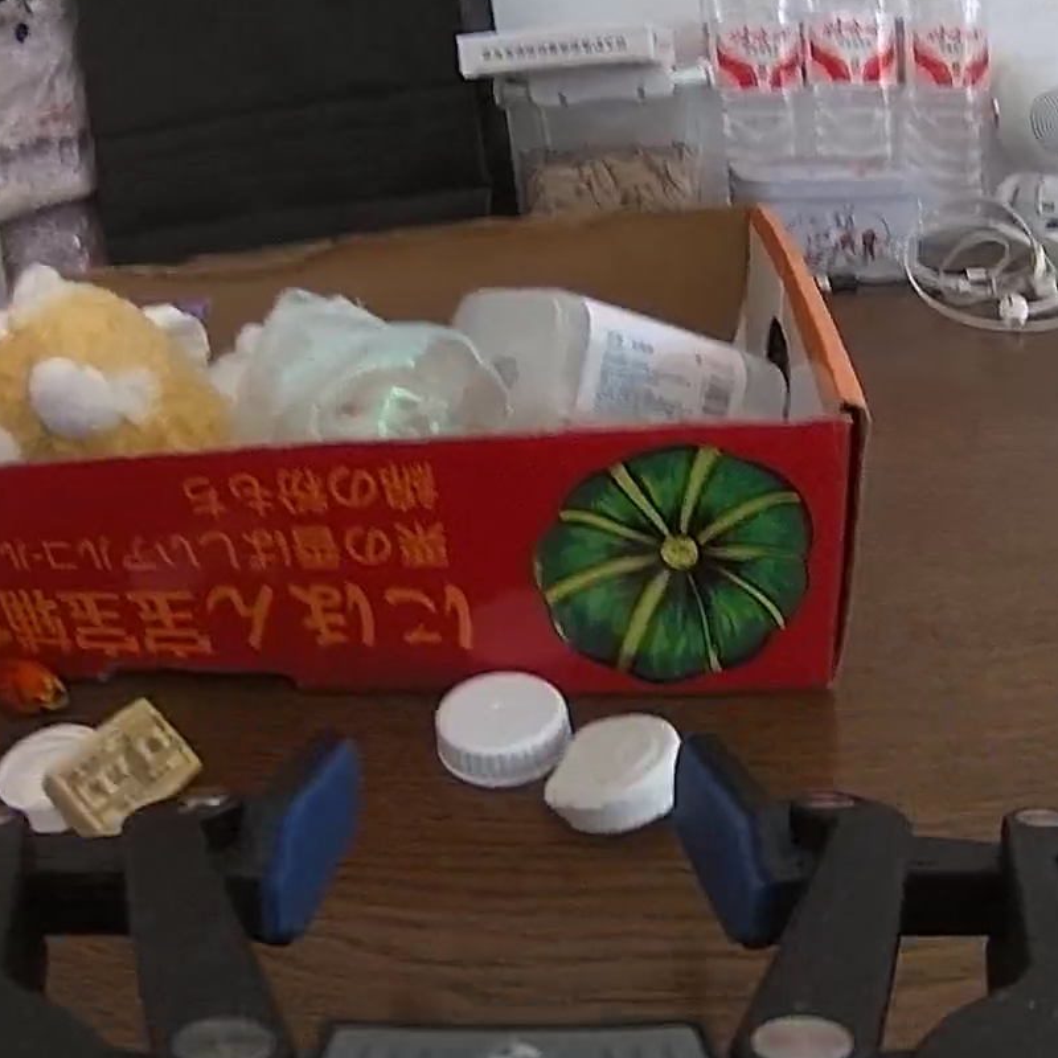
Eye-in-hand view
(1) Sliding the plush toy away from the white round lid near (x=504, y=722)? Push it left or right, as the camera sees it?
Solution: left
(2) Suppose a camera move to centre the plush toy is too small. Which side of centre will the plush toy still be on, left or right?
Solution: left
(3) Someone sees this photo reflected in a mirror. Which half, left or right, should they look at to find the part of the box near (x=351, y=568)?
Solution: right
